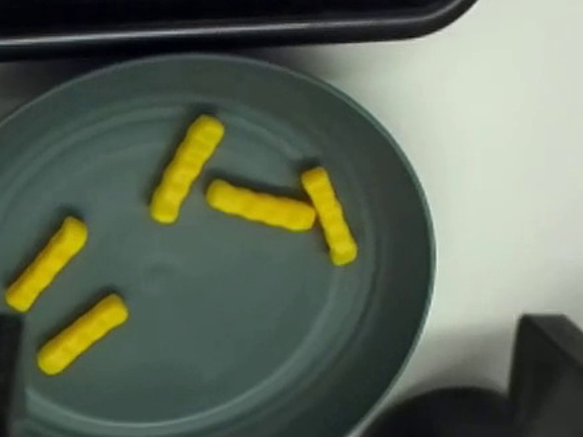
Could you estimate how far the plate near (181, 410) is from the camera? [cm] Round it. Tell me briefly.
Answer: It's 52 centimeters away.
I'd like the distance from the camera to point (410, 286). [cm] Round it. Tell me briefly.
Answer: Looks like 50 centimeters.
Which one is deeper in the image, point (575, 386) or point (46, 0)? Tell me briefly.
Answer: The farther one is point (46, 0).
which is nearer, point (425, 27) or point (227, 315)
Tell me briefly.
Answer: Point (425, 27), by the look of it.
